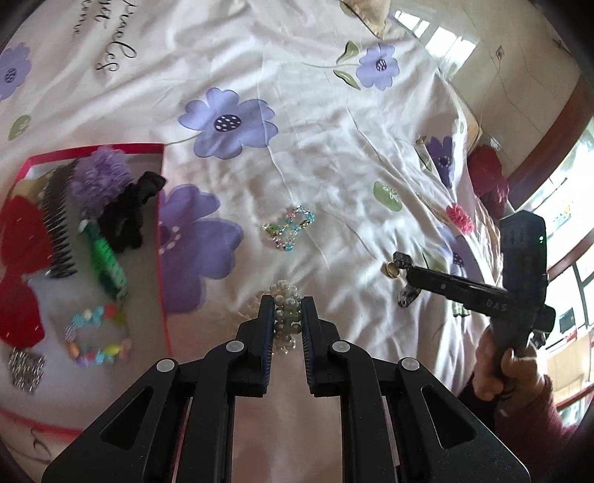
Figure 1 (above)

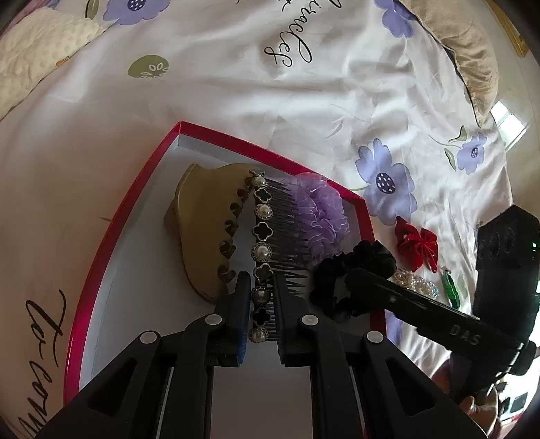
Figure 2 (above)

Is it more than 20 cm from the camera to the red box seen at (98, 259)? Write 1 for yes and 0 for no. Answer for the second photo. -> 0
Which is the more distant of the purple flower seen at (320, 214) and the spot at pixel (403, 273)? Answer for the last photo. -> The spot at pixel (403, 273) sits farther back.
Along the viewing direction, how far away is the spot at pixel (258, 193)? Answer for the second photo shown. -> It's about 14.2 cm away.
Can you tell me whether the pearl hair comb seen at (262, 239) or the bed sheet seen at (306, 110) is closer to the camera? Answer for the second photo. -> The pearl hair comb, by the look of it.
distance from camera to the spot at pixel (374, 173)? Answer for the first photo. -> I'd say 38.2 cm.
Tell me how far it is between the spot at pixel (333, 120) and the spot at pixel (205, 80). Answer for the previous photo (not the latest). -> They're about 27.3 cm apart.
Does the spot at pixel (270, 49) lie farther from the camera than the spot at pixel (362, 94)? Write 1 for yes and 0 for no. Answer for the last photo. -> 0
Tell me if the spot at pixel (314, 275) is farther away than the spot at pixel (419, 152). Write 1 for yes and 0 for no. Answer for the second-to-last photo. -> 0
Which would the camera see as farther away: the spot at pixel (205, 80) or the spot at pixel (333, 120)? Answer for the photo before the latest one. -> I think the spot at pixel (333, 120).
